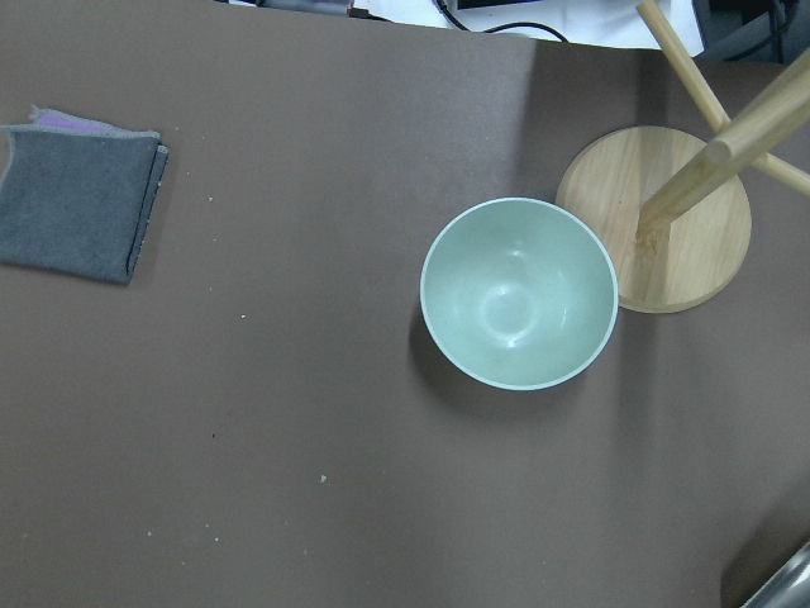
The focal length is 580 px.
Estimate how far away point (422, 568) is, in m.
0.42
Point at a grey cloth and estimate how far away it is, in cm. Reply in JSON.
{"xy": [80, 204], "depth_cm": 46.8}
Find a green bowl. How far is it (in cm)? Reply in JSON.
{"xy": [519, 293], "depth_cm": 44.1}
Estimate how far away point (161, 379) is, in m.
0.45
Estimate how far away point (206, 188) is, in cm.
47.7
